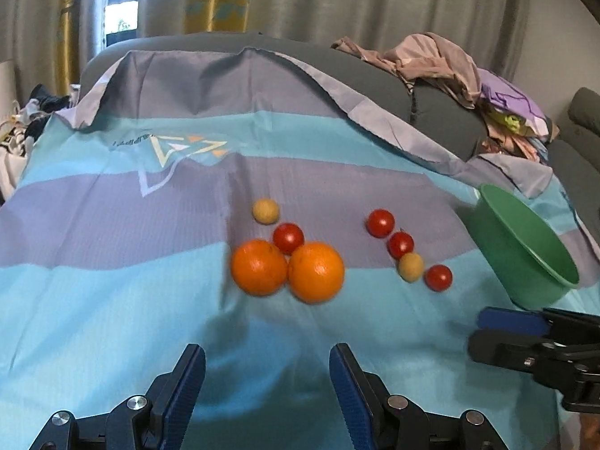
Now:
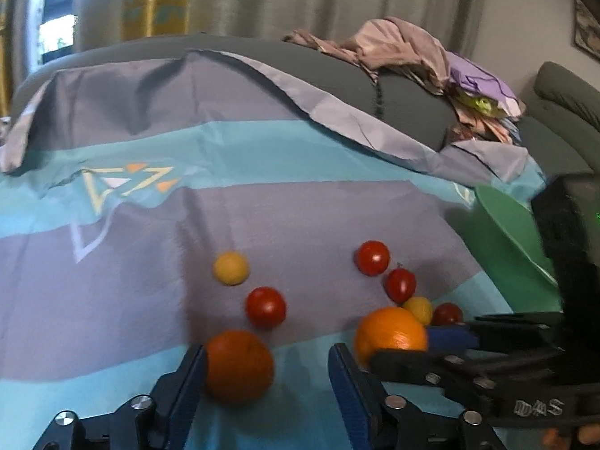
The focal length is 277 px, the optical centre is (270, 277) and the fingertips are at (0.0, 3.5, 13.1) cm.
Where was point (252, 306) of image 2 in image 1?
[278, 235]
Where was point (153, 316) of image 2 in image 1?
[203, 227]
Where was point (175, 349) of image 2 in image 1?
[217, 244]
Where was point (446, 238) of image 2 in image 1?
[449, 220]
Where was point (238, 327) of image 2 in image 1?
[265, 241]
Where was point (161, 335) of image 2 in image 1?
[208, 237]
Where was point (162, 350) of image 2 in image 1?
[207, 244]
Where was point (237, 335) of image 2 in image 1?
[263, 244]
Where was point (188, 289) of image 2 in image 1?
[232, 213]
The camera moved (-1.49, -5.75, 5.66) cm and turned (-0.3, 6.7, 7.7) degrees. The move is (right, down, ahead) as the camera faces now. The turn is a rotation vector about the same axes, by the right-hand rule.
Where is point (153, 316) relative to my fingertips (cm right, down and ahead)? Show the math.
Same point in image 1: (203, 227)
Lens distortion: too large to triangulate
Depth by eye ~ 15.7 cm
Right of the camera ~ -7.2 cm
Down from the camera ~ 2.4 cm
From the fingertips = (right, down, depth) - fingertips = (-7.2, 2.4, 15.7) - (0.0, 3.5, 13.1) = (-7.2, -1.1, 2.6) cm
Would the fingertips close on that exact spot? no
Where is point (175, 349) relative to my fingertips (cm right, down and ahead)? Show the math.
Same point in image 1: (217, 244)
Lens distortion: small
With the camera's turn undone = (217, 244) rotated by (0.3, -6.7, -7.7) degrees = (178, 251)
Parallax in y = 251 - 349 = -98 px
Pixels from centre = 251 - 277 = -26 px
Depth = (focal length * move down - pixels from centre * move ahead) / parallax = (277 * (-5.75) - (-26) * 5.66) / (-98) = (-1592.75 - (-147.16)) / (-98) = -1445.59 / (-98) = 14.8 cm
Right of the camera ~ -5.4 cm
Down from the camera ~ 4.1 cm
From the fingertips = (right, down, depth) - fingertips = (-5.4, 4.1, 14.8) - (0.0, 3.5, 13.1) = (-5.4, 0.6, 1.7) cm
Would the fingertips close on that exact spot? no
